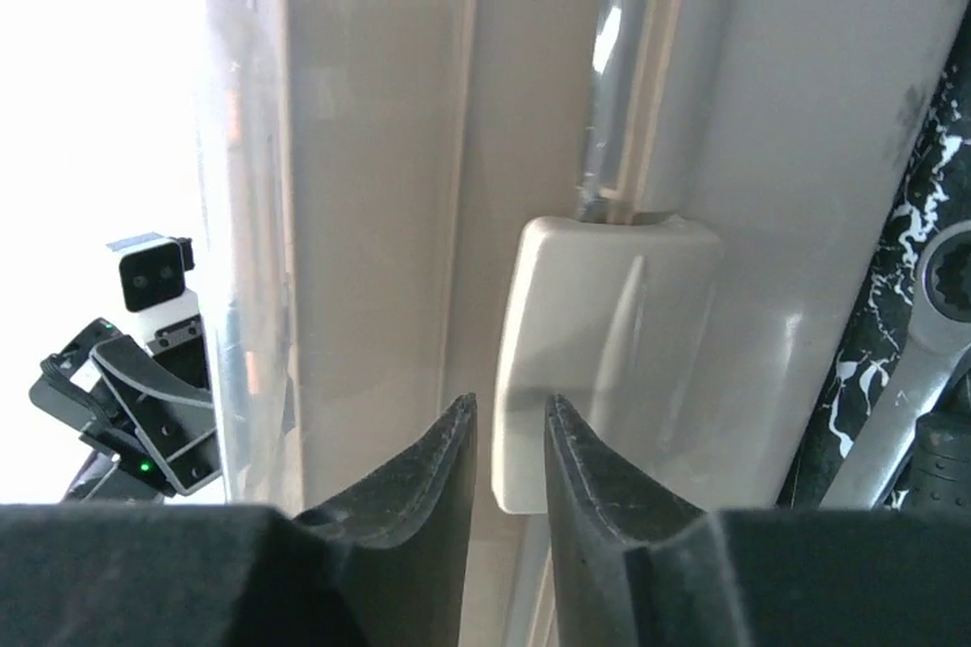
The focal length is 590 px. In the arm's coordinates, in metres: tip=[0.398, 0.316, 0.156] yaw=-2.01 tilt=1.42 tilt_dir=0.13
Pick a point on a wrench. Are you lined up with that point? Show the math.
Wrench: pixel (958, 333)
Spot straight below the gripper: (536, 403)
Offset right in the picture ≈ 0.022 m
Offset up in the picture ≈ 0.019 m
Picture right, in the arm's axes = (cos(yaw), sin(yaw)) = (cos(-2.01), sin(-2.01)) = (-0.425, -0.905)
Picture up, in the arm's axes = (-sin(yaw), cos(yaw)) = (0.905, -0.425)
Move = offset right · picture right + offset up · picture up = 0.022 · (-0.425, -0.905) + 0.019 · (0.905, -0.425) = (0.008, -0.028) m
Goal = tip + move = (0.398, 0.316) + (0.008, -0.028) = (0.406, 0.288) m
Length of the move = √(0.008² + (-0.028)²) = 0.029 m
Lined up (within 0.02 m)? 0.029 ≥ 0.02, so no
